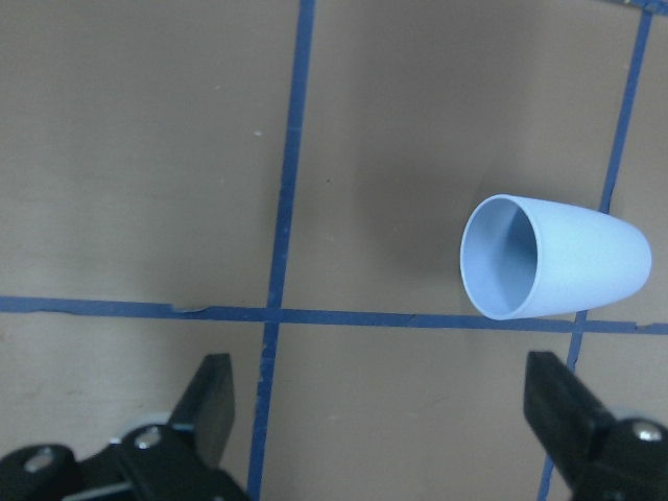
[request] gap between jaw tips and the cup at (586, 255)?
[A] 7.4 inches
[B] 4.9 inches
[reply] [A] 7.4 inches
